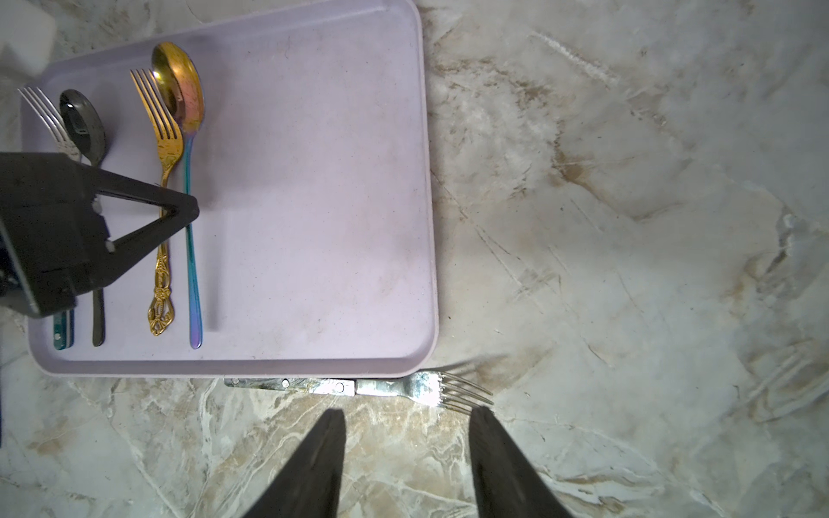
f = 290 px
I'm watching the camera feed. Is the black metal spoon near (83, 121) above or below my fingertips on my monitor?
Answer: Above
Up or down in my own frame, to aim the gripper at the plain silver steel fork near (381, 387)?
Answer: Down
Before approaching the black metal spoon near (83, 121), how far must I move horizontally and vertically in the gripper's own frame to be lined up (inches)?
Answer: Left by 11.1 in; up by 2.9 in
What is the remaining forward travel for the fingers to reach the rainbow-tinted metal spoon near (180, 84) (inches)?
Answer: ~6.9 in
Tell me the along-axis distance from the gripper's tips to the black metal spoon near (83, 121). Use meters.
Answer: ~0.205 m
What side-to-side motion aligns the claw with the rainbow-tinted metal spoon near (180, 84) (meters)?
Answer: Left by 0.167 m
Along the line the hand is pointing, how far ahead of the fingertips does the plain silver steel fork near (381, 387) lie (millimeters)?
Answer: ~97 mm
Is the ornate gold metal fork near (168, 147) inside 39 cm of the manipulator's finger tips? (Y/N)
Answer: Y
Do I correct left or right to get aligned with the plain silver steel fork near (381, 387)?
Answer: Left
